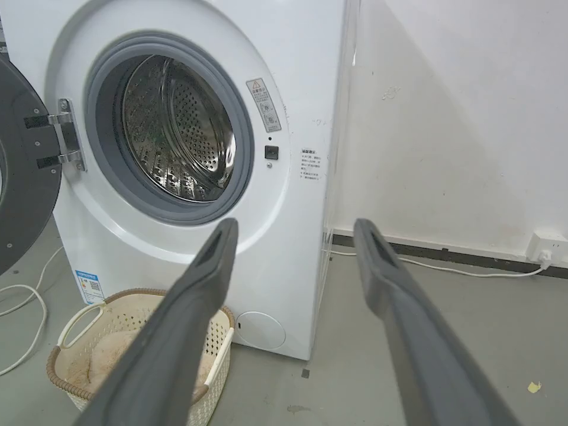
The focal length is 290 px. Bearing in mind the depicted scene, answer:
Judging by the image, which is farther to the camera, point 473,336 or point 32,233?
point 473,336

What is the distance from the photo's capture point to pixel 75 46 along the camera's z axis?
0.492 meters

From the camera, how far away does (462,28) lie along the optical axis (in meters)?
0.738

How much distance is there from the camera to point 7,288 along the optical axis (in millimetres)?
863

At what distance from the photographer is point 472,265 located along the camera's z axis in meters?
1.003

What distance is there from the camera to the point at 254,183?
0.508 metres

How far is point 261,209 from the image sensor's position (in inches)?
20.62

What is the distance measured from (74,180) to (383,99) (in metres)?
0.827

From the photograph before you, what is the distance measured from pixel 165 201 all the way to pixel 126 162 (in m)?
0.120

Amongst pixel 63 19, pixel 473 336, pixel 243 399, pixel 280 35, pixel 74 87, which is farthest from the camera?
pixel 473 336

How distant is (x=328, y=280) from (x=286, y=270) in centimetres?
42.4

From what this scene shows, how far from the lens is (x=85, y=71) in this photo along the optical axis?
50.8 centimetres

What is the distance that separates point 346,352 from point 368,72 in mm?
770

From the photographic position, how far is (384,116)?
883 millimetres

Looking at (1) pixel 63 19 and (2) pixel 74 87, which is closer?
(1) pixel 63 19

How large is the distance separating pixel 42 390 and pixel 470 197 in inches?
48.09

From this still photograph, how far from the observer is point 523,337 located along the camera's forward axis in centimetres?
73.4

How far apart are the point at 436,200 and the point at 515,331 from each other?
42.6cm

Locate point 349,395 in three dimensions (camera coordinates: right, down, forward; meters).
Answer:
(0.138, 0.383, 0.606)

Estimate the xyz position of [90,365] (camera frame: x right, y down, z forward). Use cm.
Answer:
(-36.4, 28.8, 54.4)

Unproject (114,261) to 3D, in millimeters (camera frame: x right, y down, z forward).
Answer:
(-386, 111, 665)

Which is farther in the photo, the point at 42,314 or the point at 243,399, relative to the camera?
the point at 42,314

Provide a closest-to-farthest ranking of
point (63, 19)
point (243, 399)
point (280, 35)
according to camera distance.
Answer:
point (280, 35) → point (63, 19) → point (243, 399)
